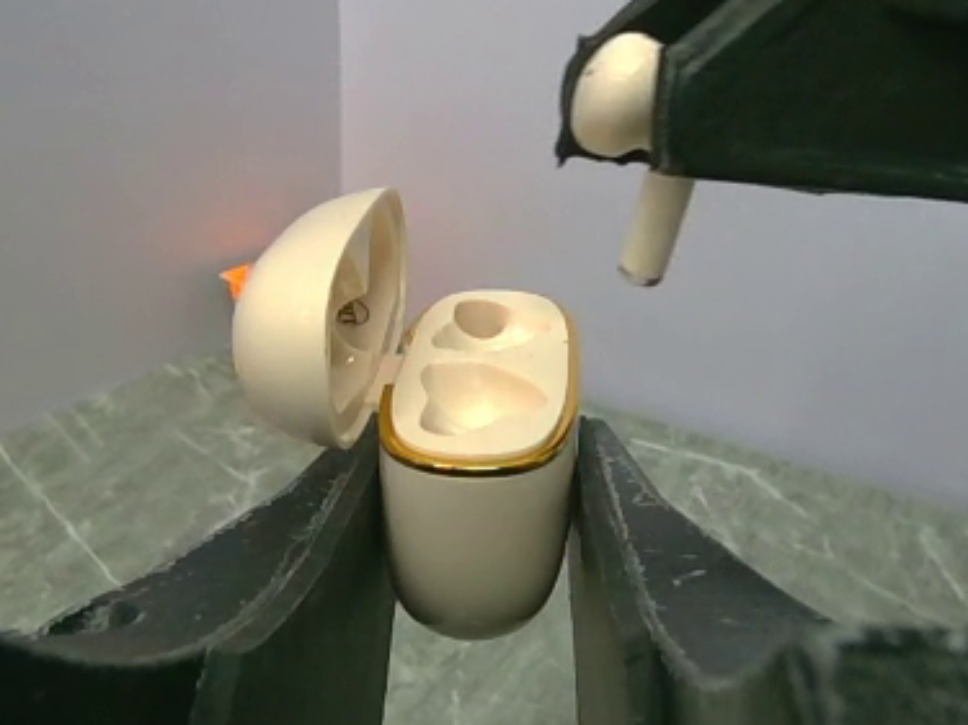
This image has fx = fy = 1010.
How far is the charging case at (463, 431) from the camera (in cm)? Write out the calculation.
True size ≈ 5.1 cm
Edge pixels: (300, 217), (559, 558)
Size in pixels = √((559 − 300)² + (558 − 217)²) = 428 px
Distance from the camera = focal length × true size / size in pixels = 1010 × 5.1 / 428 = 12.0 cm
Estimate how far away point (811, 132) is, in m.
0.126
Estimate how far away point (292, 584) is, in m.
0.086
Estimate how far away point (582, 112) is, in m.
0.127
